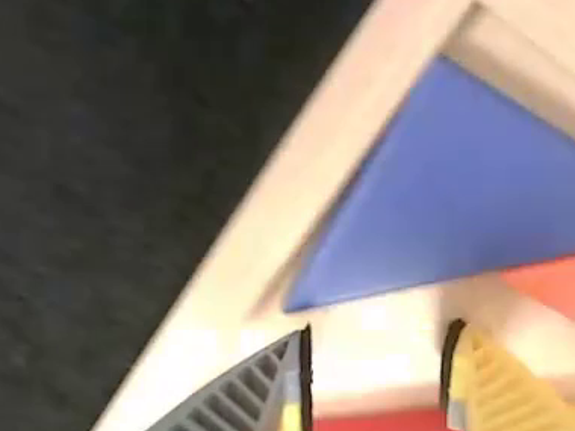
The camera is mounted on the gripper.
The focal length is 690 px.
Tell me the distance from the camera to point x=347, y=112. Tell me briefly. Answer: Its depth is about 4.3 inches.
At what distance from the camera does point x=303, y=159 appear? Tell me briefly. Answer: 4.5 inches.
How far is point x=307, y=82 from me, looking through this camera? Tell me briefly. Answer: That's 4.4 inches.
Of point x=556, y=421 and point x=301, y=319, which one is farther from the camera? Tell me briefly. Answer: Point x=301, y=319 is farther.
What's the distance to point x=554, y=347 from the camera position? Tell me briefly. Answer: Around 4.9 inches.
Could you estimate how far point x=342, y=159 is from the camera? Tell me briefly. Answer: Looks like 4.4 inches.
